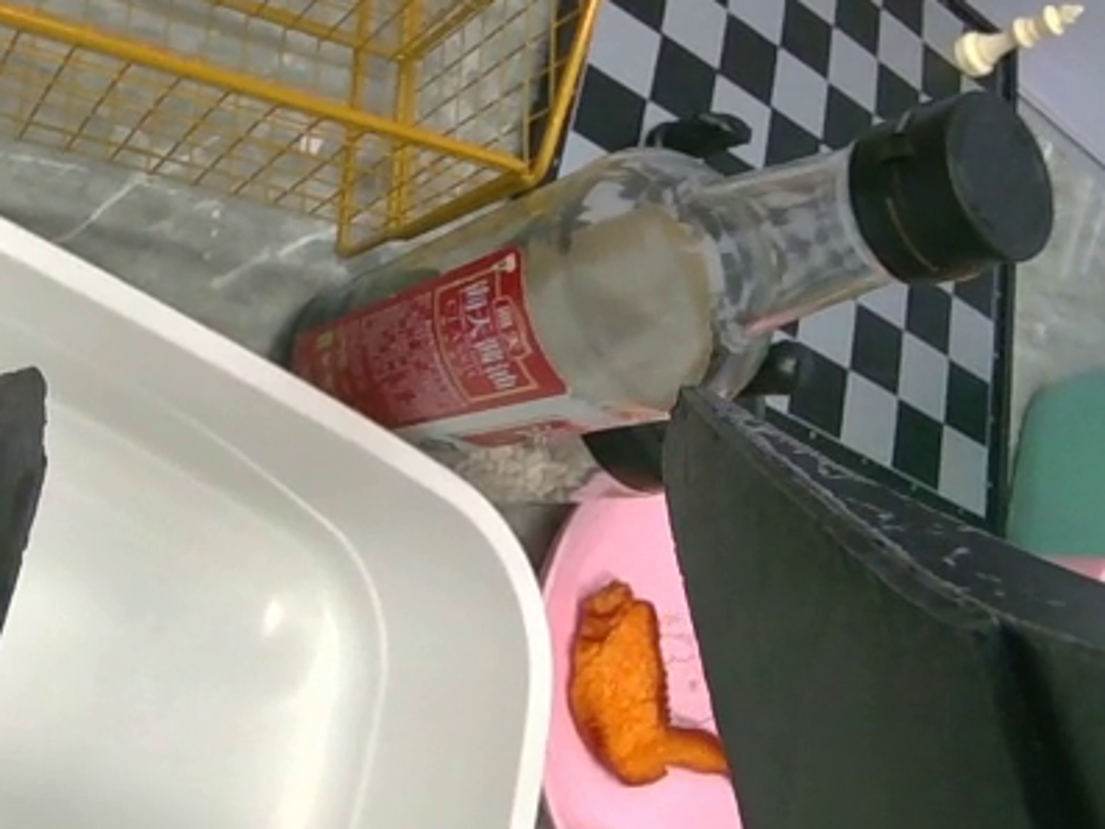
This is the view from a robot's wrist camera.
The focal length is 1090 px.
the black round lid at pixel (950, 193) grasp width	3 centimeters
the labelled bottle at pixel (636, 279) ↔ the chessboard at pixel (761, 1) distance	36 centimeters
larger camera distance the labelled bottle or the chessboard	the chessboard
camera depth of the black round lid at pixel (950, 193)	18 centimeters
